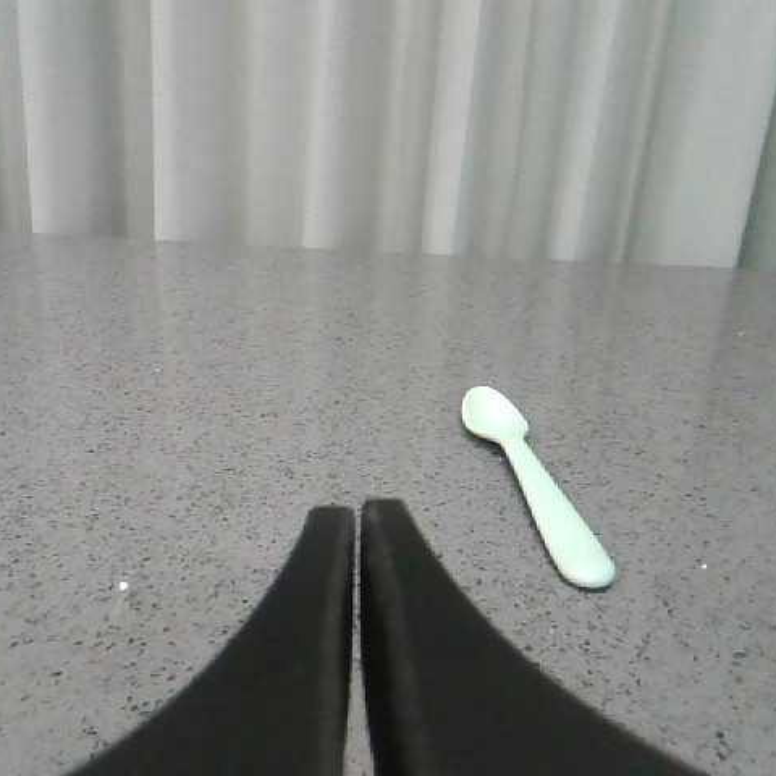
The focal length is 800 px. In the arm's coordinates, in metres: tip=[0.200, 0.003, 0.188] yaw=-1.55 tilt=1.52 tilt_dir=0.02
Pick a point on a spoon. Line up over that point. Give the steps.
Spoon: pixel (539, 506)
Spot straight below the gripper: below the picture
Offset right in the picture ≈ 0.090 m
Offset up in the picture ≈ 0.185 m
Picture right, in the arm's axes = (cos(yaw), sin(yaw)) = (cos(-1.55), sin(-1.55)) = (0.021, -1.000)
Picture up, in the arm's axes = (-sin(yaw), cos(yaw)) = (1.000, 0.021)
Move = offset right × picture right + offset up × picture up = 0.090 × (0.021, -1.000) + 0.185 × (1.000, 0.021) = (0.187, -0.086) m
New position = tip + move = (0.200, 0.003) + (0.187, -0.086) = (0.387, -0.083) m
Distance to move = √(0.187² + (-0.086)²) = 0.206 m
Lined up before moving (within 0.02 m)? 0.206 ≥ 0.02, so no
